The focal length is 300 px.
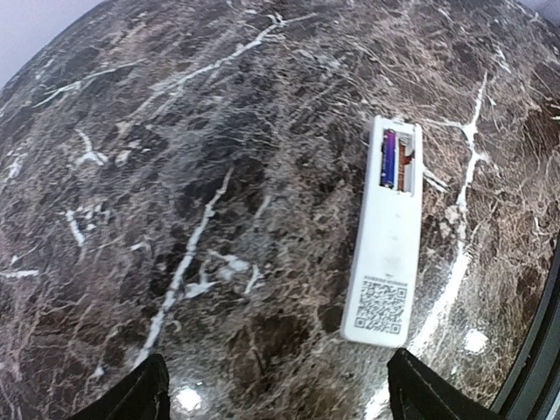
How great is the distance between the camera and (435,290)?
16.4cm

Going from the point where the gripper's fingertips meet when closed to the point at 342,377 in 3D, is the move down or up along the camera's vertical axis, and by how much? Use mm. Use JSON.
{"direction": "down", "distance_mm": 41}

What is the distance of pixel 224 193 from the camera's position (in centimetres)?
20.4

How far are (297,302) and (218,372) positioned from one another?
0.210 feet

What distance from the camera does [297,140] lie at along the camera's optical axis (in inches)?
8.50

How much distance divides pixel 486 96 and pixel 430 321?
8.50 inches

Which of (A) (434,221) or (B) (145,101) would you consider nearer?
(A) (434,221)

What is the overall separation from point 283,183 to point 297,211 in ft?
0.074

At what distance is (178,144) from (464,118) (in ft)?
0.789

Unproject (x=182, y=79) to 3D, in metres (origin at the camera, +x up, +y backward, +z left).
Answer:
(0.125, -0.257, 0.085)

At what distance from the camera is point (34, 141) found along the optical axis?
0.255m

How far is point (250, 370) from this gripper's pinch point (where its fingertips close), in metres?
0.078

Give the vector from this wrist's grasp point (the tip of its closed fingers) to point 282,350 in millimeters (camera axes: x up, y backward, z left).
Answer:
(-26, -69, -3)

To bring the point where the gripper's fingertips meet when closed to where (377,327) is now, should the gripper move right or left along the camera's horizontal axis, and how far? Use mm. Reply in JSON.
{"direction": "right", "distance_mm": 52}

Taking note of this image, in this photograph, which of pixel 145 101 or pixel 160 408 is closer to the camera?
pixel 160 408

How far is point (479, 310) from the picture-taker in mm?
155

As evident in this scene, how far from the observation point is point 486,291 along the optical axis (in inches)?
6.26

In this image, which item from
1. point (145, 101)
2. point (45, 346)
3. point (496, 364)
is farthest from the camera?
point (145, 101)

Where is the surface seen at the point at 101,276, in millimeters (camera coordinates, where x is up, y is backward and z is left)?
(-47, -188, 123)

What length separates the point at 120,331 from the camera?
0.172m

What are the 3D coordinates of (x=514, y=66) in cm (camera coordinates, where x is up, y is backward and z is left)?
(16.7, -23.8, -27.9)

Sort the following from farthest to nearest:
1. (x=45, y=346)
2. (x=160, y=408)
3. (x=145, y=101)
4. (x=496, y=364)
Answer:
(x=145, y=101)
(x=45, y=346)
(x=496, y=364)
(x=160, y=408)

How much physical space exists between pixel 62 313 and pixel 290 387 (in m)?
0.172

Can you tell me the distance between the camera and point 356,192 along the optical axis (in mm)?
196

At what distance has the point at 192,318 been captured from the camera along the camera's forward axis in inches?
6.79

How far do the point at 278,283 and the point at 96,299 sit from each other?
130 millimetres

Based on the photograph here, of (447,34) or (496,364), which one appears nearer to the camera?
(496,364)
